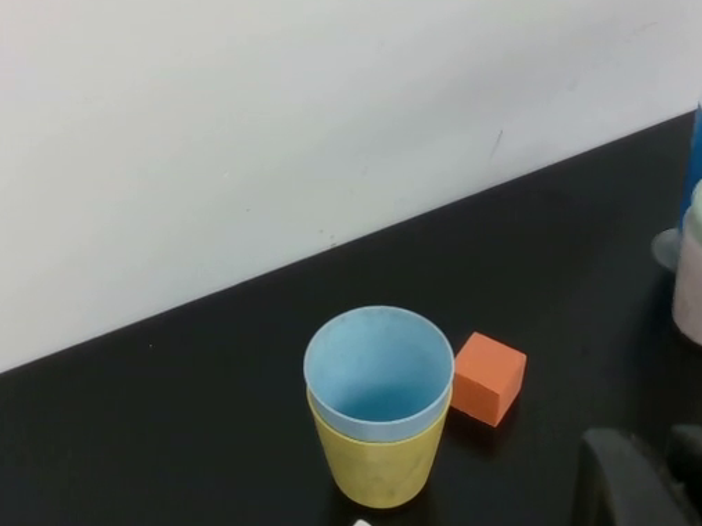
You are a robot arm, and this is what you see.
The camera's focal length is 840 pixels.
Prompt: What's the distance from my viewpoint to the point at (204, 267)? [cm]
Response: From the lens, the point at (204, 267) is about 62.0 cm away.

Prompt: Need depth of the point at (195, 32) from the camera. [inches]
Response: In this image, the depth of the point at (195, 32) is roughly 19.7 in.

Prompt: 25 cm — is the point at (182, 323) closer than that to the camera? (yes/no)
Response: No

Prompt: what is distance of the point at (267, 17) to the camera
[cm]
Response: The camera is separated from the point at (267, 17) by 51.8 cm.

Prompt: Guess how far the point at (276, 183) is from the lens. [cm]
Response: The point at (276, 183) has a depth from the camera of 60.3 cm.

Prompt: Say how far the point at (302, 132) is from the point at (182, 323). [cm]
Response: The estimated distance from the point at (182, 323) to the point at (302, 132) is 16.6 cm.

